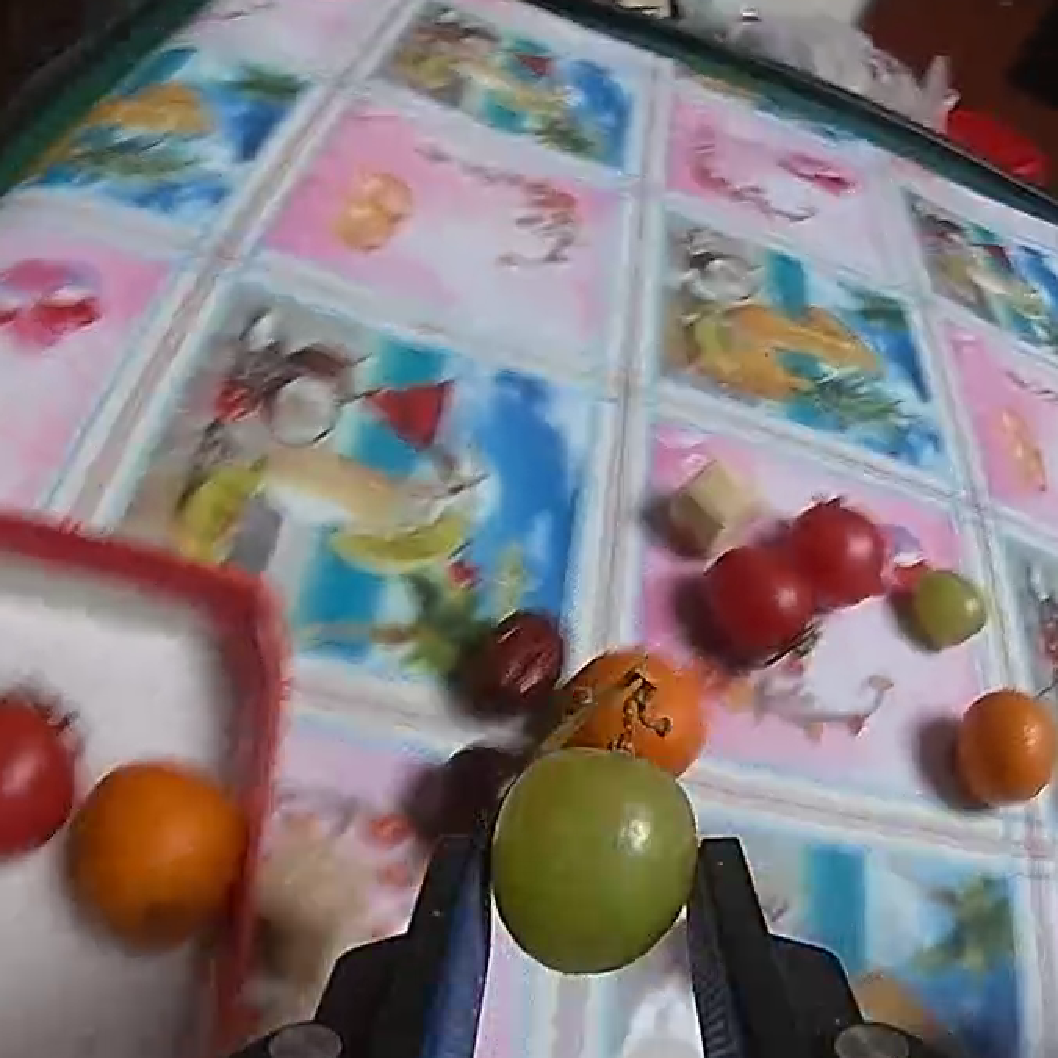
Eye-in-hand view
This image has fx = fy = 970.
If I want a cropped picture showing the green round fruit at (x=593, y=831) without the red tomato at (x=2, y=789), should I cut from the left or right side?
left
Suppose the red tomato at (x=2, y=789) leans over sideways onto the green round fruit at (x=593, y=831). Which side of the red tomato at (x=2, y=789) should be propped, left or right, camera's view?
right
